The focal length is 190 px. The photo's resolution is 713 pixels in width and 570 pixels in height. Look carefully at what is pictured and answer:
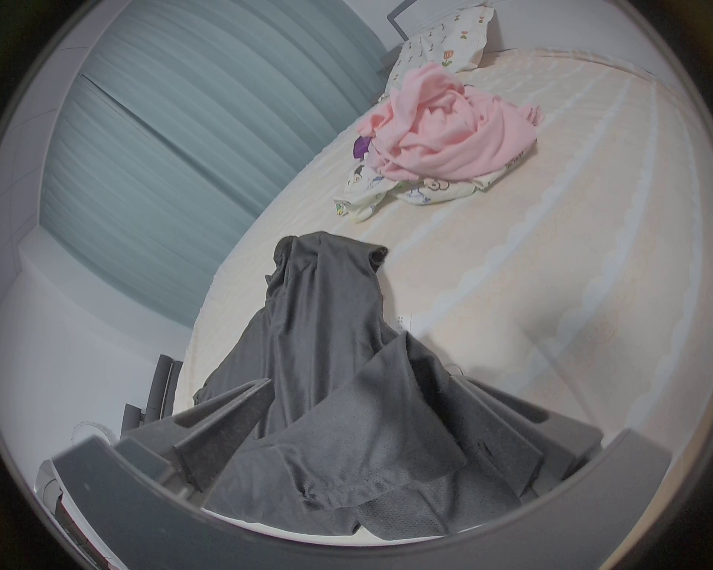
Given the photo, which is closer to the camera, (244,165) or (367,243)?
(367,243)

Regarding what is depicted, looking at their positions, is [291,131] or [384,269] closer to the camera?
[384,269]

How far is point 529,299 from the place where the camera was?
106 mm

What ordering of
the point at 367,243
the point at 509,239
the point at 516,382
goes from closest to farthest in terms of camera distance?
the point at 516,382, the point at 509,239, the point at 367,243

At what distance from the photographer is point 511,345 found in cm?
10.2

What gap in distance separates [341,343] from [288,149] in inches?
59.10

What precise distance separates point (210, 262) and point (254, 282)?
1.521 metres

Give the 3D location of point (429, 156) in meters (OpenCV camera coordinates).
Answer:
(0.073, -0.129, 0.164)

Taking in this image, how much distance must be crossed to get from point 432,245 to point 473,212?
0.184ft

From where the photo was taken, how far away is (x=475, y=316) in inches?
5.01

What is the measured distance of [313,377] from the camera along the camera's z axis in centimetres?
17.9

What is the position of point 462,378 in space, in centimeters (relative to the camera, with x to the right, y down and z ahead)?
(5.3, 4.6, 8.2)

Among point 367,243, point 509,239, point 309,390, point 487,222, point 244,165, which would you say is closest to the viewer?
point 509,239

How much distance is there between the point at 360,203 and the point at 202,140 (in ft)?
5.076

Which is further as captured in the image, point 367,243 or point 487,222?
point 367,243

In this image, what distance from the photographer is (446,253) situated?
0.167m

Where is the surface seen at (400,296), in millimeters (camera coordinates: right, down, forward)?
(41, 10, 176)

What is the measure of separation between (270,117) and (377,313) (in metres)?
1.542

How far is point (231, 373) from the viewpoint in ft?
1.019

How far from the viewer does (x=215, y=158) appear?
102.1cm

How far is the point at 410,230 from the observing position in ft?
0.684

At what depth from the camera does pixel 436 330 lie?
5.57 inches

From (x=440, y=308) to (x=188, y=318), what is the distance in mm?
2664
